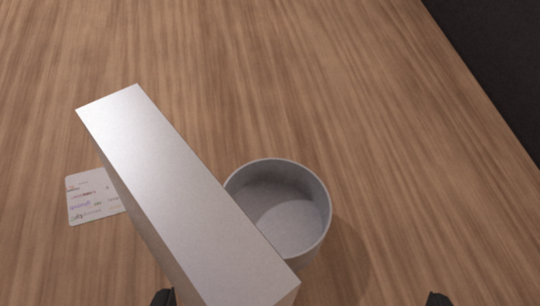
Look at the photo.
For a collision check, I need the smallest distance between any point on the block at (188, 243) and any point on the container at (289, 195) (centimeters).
1.2 cm
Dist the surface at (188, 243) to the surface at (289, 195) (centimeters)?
18.7 cm
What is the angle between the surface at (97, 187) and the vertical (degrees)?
90°
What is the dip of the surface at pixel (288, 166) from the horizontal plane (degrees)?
90°
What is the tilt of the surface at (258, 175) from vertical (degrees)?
1°
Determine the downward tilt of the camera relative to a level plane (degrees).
54°
